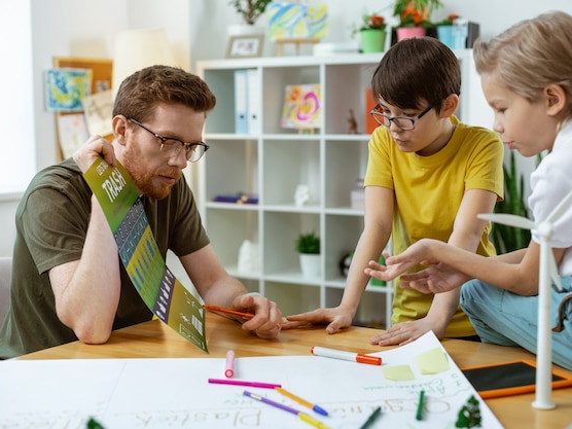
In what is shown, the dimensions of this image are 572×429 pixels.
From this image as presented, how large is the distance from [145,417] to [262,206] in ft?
9.62

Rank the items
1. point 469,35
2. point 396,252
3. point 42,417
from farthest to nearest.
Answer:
point 469,35 > point 396,252 > point 42,417

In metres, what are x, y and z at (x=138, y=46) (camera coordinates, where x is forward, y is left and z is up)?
(3.86, 0.71, 0.80)

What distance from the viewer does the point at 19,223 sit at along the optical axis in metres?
1.83

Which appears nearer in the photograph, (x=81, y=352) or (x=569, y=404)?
(x=569, y=404)

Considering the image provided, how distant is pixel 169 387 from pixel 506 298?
618 mm

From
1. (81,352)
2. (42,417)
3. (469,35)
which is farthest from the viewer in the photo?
(469,35)

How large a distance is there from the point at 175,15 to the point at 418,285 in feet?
10.3

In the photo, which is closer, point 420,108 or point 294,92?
point 420,108

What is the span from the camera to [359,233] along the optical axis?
13.6ft

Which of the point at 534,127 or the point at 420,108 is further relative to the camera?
the point at 420,108

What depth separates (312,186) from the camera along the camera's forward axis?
14.1 feet

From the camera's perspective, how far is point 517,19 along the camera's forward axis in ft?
12.2

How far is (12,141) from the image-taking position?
151 inches

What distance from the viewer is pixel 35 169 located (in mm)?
3795

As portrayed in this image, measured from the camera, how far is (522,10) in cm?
371

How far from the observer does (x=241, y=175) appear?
14.7ft

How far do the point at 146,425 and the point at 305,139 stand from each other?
9.91 feet

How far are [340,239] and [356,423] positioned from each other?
290cm

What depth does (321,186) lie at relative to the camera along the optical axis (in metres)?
3.89

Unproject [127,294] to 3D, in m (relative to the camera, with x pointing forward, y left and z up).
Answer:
(1.89, 0.37, -0.19)

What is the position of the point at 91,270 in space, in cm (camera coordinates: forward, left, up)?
(165, 40, -11)

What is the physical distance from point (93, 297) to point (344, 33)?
281 cm
